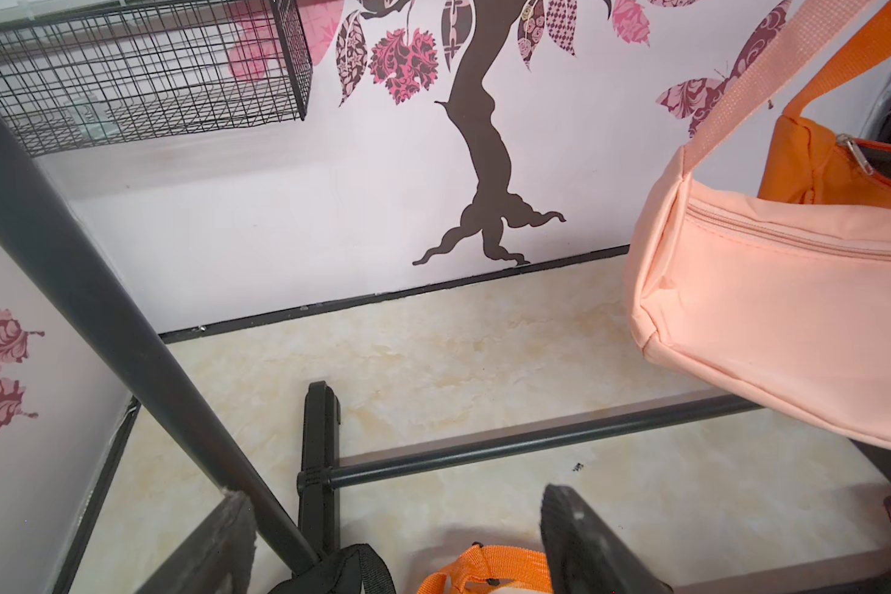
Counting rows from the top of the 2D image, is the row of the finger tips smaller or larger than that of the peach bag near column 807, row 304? larger
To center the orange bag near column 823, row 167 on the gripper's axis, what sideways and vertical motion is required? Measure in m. right 0.29 / up 0.03
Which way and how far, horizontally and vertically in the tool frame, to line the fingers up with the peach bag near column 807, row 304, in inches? right 10 / down 1
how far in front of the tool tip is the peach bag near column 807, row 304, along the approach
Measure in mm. 144
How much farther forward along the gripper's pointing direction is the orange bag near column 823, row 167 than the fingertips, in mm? 215
